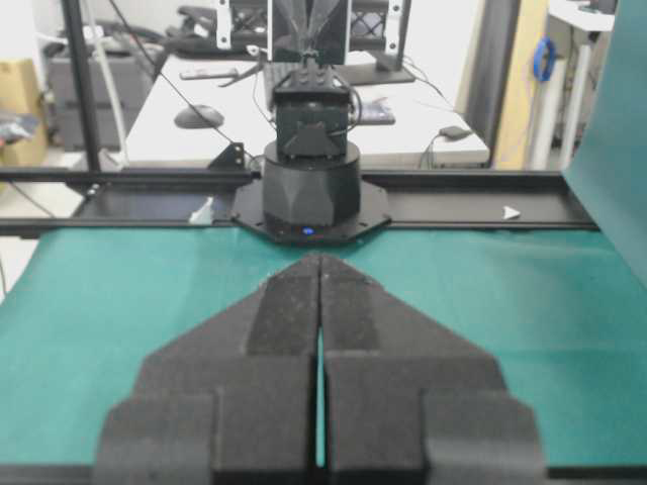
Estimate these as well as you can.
[INFO] viewer distance to the spot at pixel 63,320: 64.8 cm.
[INFO] the spot at pixel 620,295 depth value: 69.9 cm.
[INFO] the spot at pixel 576,183 depth from viewpoint: 89.9 cm.
[INFO] the spot at pixel 454,222 behind the spot at pixel 514,384 (depth): 26.8 cm.
[INFO] the spot at pixel 510,326-the spot at pixel 515,467 closer to camera: The spot at pixel 515,467.
[INFO] measured distance the spot at pixel 620,295 to the spot at pixel 515,467: 68.8 cm.
